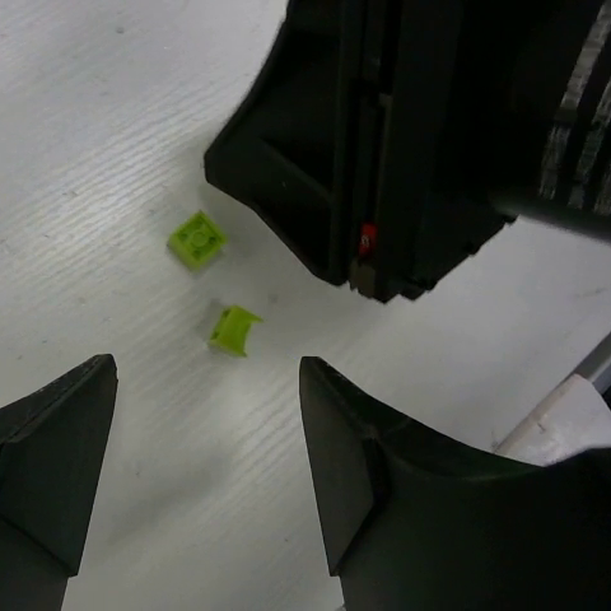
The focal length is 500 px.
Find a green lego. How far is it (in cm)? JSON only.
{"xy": [197, 241], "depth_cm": 18.9}
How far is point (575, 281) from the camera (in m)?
0.241
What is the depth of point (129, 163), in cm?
19.6
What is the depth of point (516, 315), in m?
0.231
